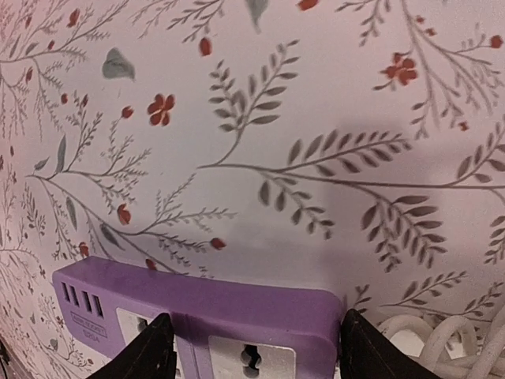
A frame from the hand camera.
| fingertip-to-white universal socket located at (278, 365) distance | 1.8 centimeters. |
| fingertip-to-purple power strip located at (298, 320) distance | 1.8 centimeters. |
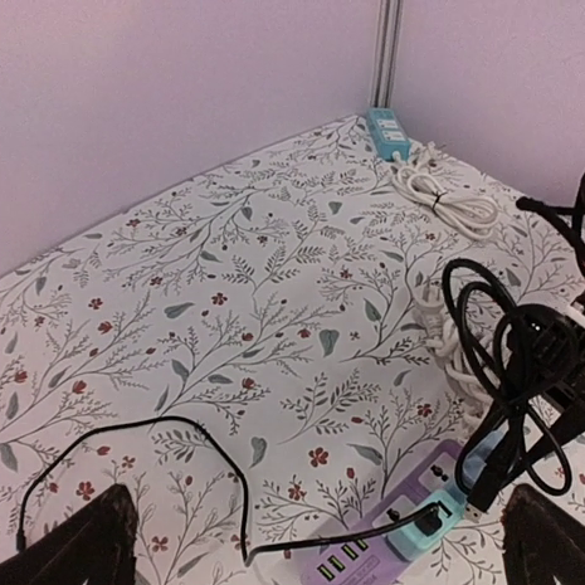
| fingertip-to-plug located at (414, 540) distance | 16.7 centimeters. |
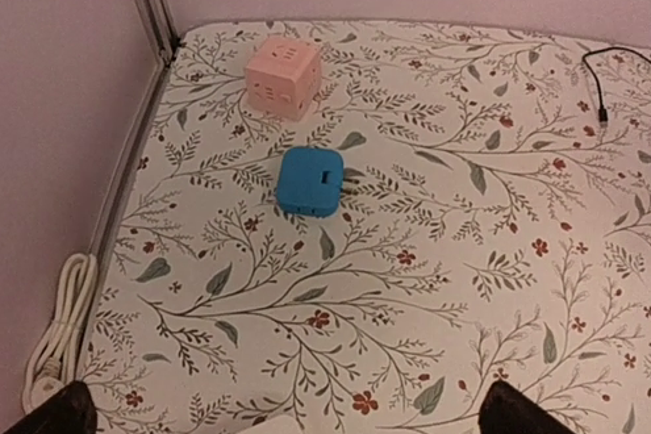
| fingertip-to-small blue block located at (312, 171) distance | 32.1 centimeters. |
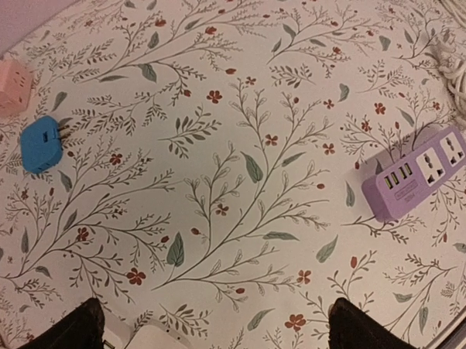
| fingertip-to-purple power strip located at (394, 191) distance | 21.5 centimeters. |
